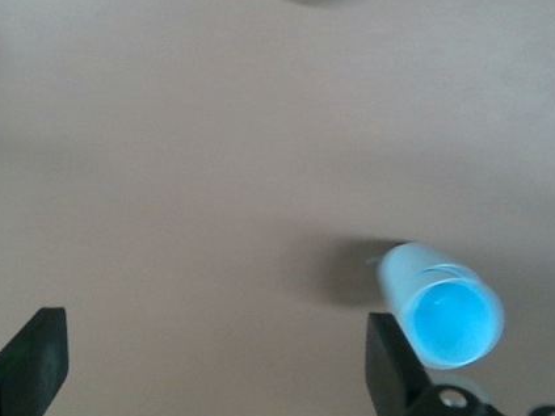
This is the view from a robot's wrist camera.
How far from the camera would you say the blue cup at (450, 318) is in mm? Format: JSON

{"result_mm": 452}

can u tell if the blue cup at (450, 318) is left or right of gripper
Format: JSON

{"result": "right"}

